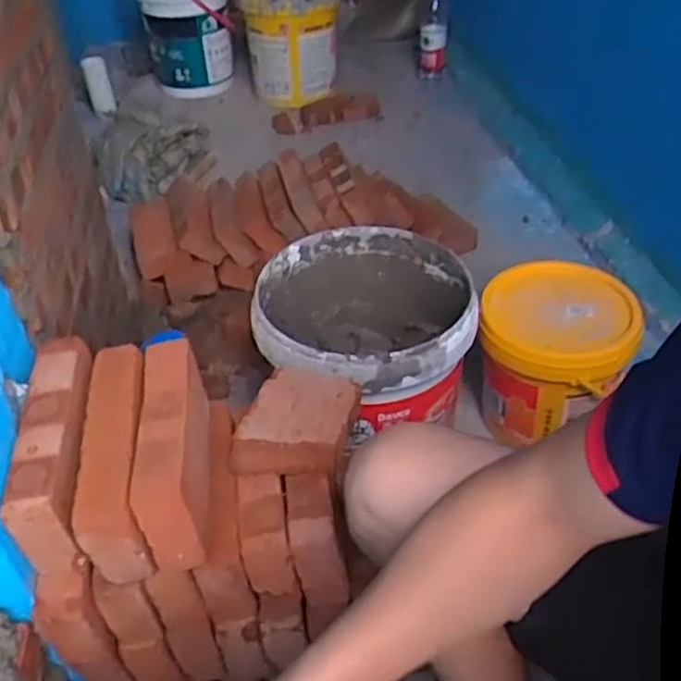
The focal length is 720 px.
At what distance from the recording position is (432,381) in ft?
3.110

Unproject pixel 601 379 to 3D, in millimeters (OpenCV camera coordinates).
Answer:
(379, 57, 1048)

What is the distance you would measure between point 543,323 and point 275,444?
1.741 ft

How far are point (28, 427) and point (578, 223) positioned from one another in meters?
1.409

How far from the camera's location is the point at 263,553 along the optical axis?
0.697m

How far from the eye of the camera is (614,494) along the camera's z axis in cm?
40.2

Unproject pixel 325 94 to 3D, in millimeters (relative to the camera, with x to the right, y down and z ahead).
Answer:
(-49, -785, 2308)

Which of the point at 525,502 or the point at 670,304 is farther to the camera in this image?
the point at 670,304

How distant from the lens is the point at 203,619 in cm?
74.4

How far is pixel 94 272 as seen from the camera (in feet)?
3.597

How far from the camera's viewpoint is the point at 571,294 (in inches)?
45.23

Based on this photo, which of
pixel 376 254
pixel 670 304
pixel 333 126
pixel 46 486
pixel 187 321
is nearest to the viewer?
pixel 46 486

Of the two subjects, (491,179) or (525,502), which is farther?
(491,179)

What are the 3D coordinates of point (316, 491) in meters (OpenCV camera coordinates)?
(-0.025, 0.157, 0.751)

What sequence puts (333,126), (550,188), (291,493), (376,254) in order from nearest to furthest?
1. (291,493)
2. (376,254)
3. (550,188)
4. (333,126)

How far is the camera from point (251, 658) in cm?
77.3

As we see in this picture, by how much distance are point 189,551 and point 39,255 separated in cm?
42.7

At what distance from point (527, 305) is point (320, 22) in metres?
1.454

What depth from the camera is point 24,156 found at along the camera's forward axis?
2.819ft

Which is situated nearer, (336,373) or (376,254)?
(336,373)

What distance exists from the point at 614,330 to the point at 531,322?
119mm

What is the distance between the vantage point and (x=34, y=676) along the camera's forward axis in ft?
2.170

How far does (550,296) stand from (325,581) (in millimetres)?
636
